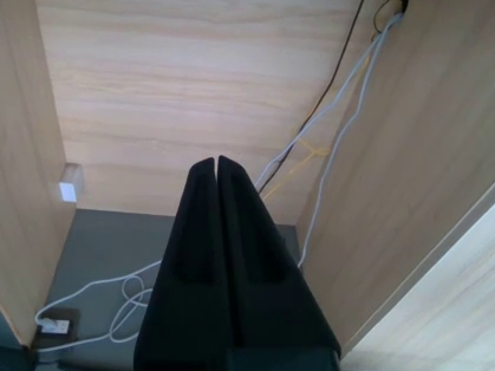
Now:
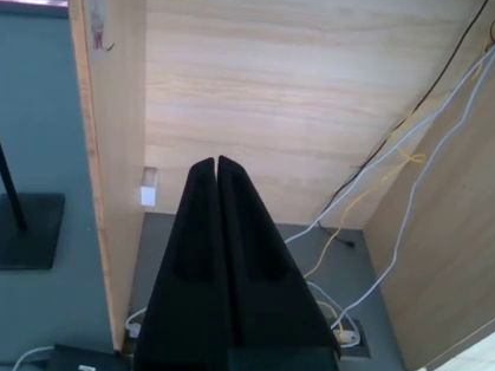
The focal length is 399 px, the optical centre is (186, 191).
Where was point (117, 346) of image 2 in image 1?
[23, 341]
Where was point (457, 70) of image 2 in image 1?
[354, 61]
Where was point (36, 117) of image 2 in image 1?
out of view
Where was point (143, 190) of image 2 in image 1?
[62, 186]
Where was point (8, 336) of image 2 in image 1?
out of view
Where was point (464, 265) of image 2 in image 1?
[360, 256]
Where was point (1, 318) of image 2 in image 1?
out of view
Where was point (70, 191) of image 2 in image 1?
hidden
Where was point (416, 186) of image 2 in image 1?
[329, 179]
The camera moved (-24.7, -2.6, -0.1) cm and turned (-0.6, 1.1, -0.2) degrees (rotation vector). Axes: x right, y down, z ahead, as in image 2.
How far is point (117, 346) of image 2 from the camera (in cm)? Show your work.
In image 1: (23, 341)
Lens distortion: small
Corrected for the turn = (23, 341) rotated by (0.6, -1.1, 0.2) degrees = (14, 337)
Disparity in x = 14 − 117 = -103 px
Pixels from centre = 14 − 186 = -172 px
Depth = (focal length × move right − pixels from centre × move ahead) / disparity = (399 × (-24.7) − (-172) × (-0.1)) / (-103) = (-9855.3 − 17.2) / (-103) = -9872.5 / (-103) = 95.8 cm
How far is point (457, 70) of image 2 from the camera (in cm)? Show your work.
In image 1: (354, 61)
Lens distortion: small
Corrected for the turn = (354, 61) rotated by (0.6, -1.1, 0.2) degrees = (346, 58)
Disparity in x = 346 − 457 = -111 px
Pixels from centre = 346 − 186 = 160 px
Depth = (focal length × move right − pixels from centre × move ahead) / disparity = (399 × (-24.7) − 160 × (-0.1)) / (-111) = (-9855.3 − (-16)) / (-111) = -9839.3 / (-111) = 88.6 cm
